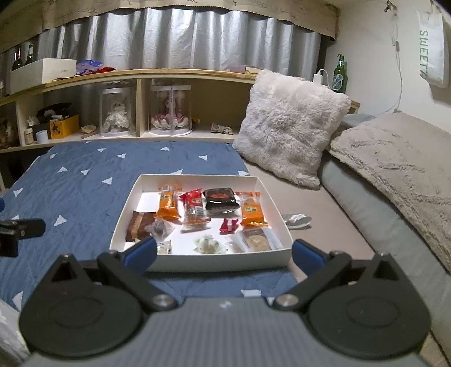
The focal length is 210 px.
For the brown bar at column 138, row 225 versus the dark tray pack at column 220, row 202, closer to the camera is the brown bar.
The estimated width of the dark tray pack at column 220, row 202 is 6.7 centimetres.
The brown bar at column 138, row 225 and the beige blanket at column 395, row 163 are 63.2 centimetres apart.
